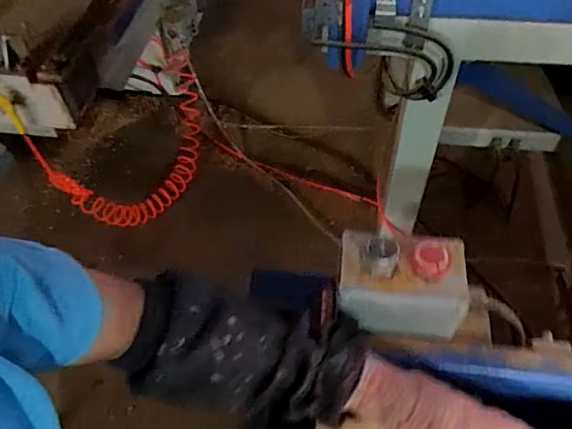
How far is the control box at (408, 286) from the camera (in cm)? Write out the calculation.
Opposite edges: (338, 285), (468, 285)
Real span ≈ 13.5 cm
Span in the image = 468 - 338 = 130 px
Focal length ≈ 500 px
Depth = focal length · real span / span in the image = 500 · 13.5 / 130 = 51.9 cm
